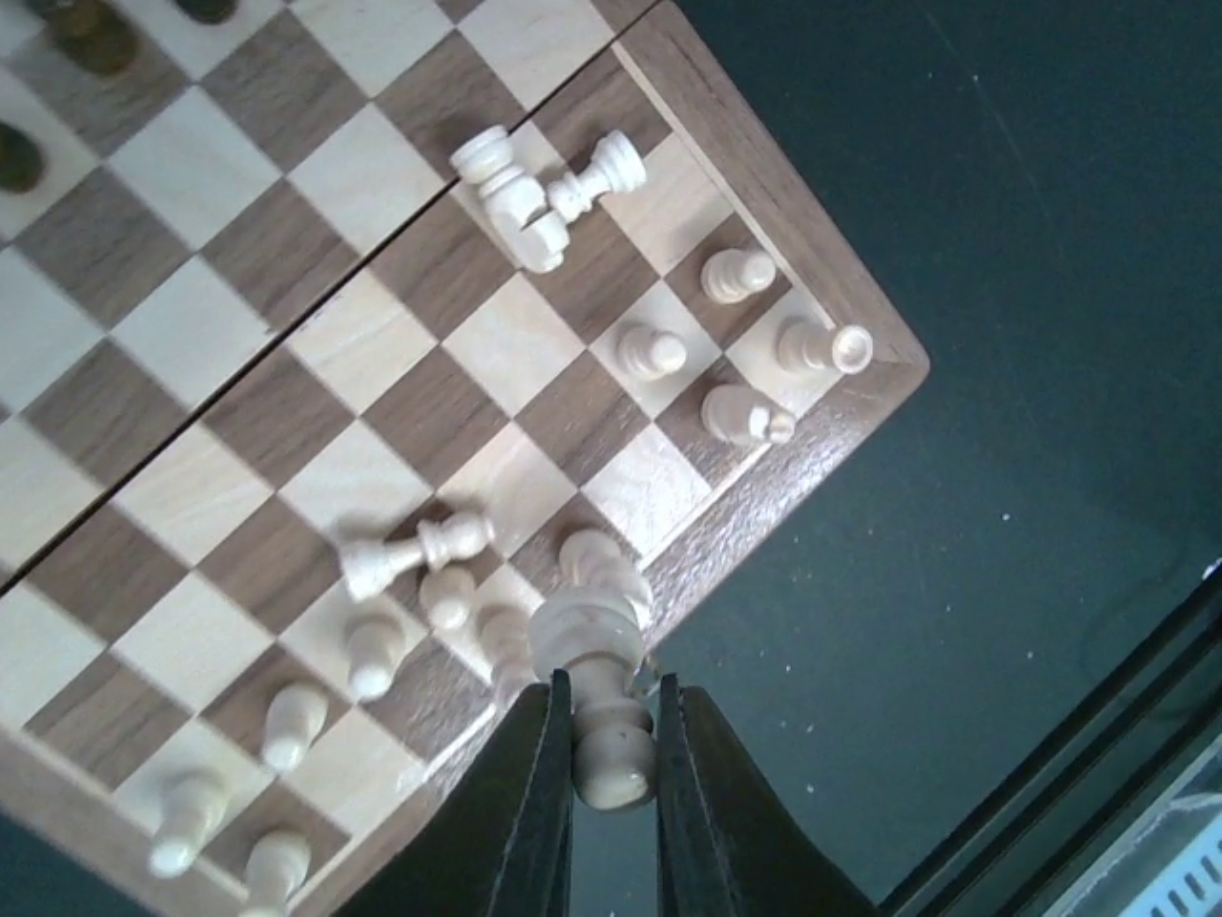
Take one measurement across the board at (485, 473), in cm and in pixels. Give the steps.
True size ≈ 28.6 cm
Edge pixels: (75, 855), (801, 180)
Size in pixels = √((801 − 75)² + (855 − 180)²) = 991 px
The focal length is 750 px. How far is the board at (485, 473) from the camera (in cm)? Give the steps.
Distance = focal length × true size / size in pixels = 750 × 28.6 / 991 = 21.6 cm
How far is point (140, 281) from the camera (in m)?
0.191
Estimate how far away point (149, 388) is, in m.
0.195
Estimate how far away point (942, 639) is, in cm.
29.3
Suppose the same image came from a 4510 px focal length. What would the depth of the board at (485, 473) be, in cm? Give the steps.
Distance = focal length × true size / size in pixels = 4510 × 28.6 / 991 = 130.2 cm
